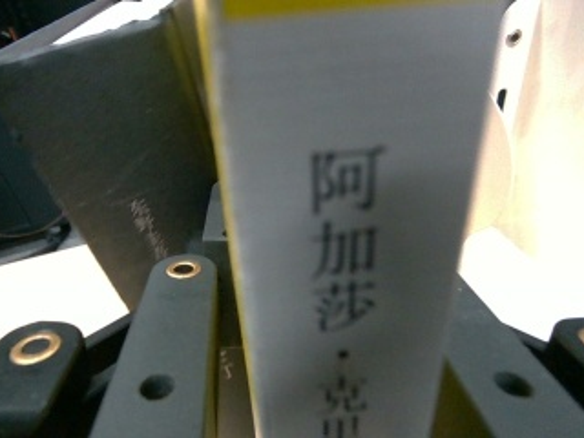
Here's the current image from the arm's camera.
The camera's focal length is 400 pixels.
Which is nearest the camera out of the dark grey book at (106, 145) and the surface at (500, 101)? the dark grey book at (106, 145)
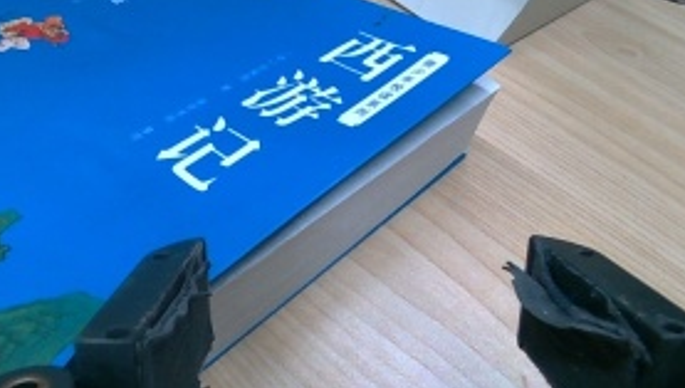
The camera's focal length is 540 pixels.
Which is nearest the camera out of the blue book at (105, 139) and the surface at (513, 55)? the blue book at (105, 139)
